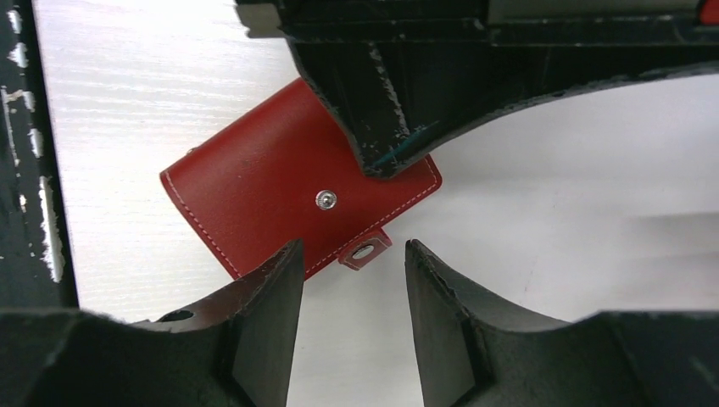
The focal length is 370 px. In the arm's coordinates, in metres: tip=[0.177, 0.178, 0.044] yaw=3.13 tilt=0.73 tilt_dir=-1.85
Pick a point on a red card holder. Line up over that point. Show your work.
Red card holder: pixel (268, 186)
Spot straight below the gripper: (345, 235)
Offset right in the picture ~ -0.032 m
Offset up in the picture ~ 0.023 m
Picture right, in the arm's axes = (cos(yaw), sin(yaw)) = (cos(3.13), sin(3.13)) = (-1.000, 0.012)
Picture up, in the arm's axes = (-sin(yaw), cos(yaw)) = (-0.012, -1.000)
Move = offset right * picture right + offset up * picture up = -0.032 * (-1.000, 0.012) + 0.023 * (-0.012, -1.000) = (0.032, -0.023) m
Goal = tip + move = (0.177, 0.178) + (0.032, -0.023) = (0.209, 0.155) m
Length of the move = sqrt(0.032**2 + (-0.023)**2) = 0.039 m
Lined up before the move (within 0.02 m)? 0.039 >= 0.02, so no
